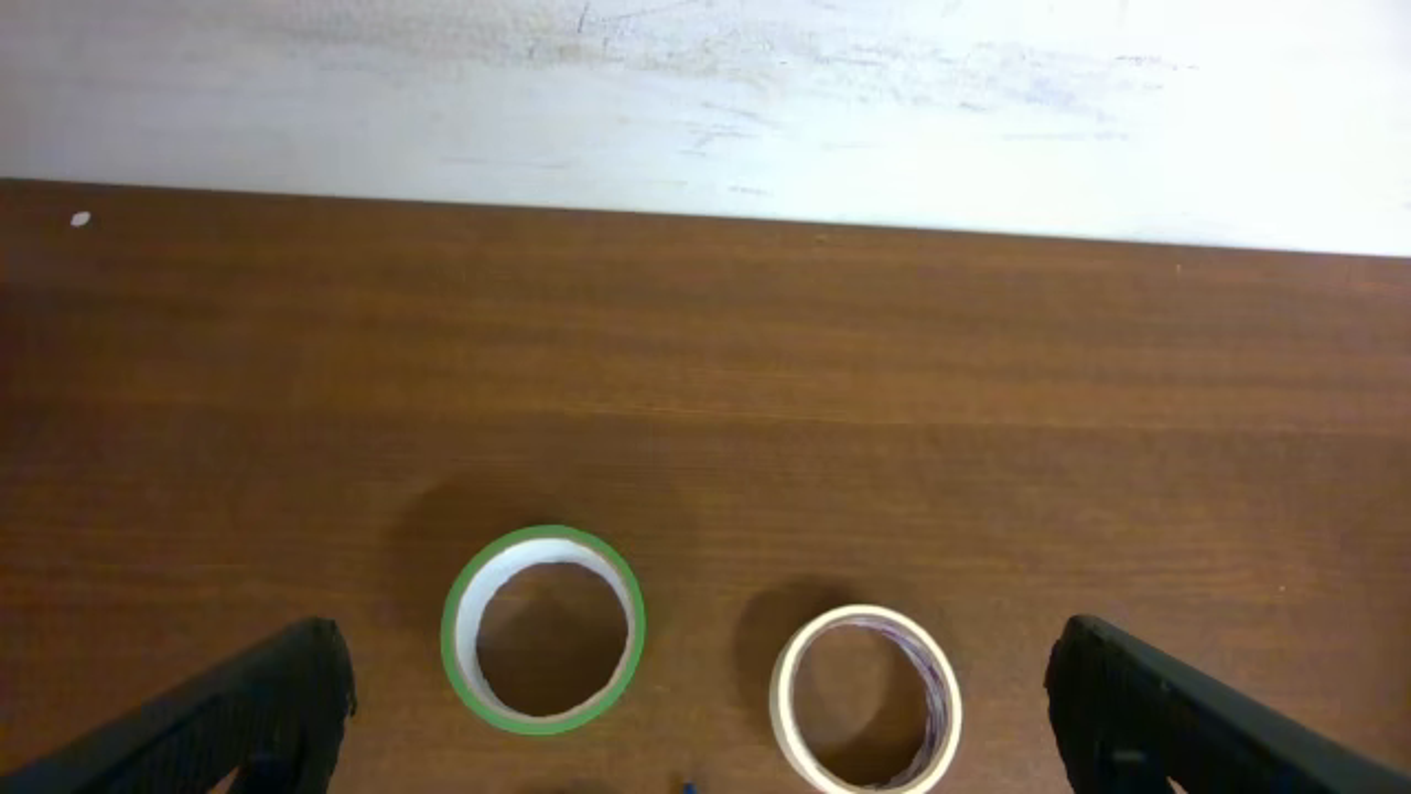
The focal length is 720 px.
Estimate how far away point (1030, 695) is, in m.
0.376
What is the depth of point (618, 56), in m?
0.374
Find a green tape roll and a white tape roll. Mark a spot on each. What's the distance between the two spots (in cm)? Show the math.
Green tape roll: pixel (545, 543), depth ≈ 33.4 cm
White tape roll: pixel (874, 618), depth ≈ 36.2 cm
Gap in the image plane ≈ 16.6 cm
Depth gap = 36.2 − 33.4 = 2.8 cm
Straight-line distance = √(gap in the image plane² + depth gap²) = √(16.6² + 2.8²) = 16.8 cm
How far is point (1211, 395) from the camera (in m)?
0.469
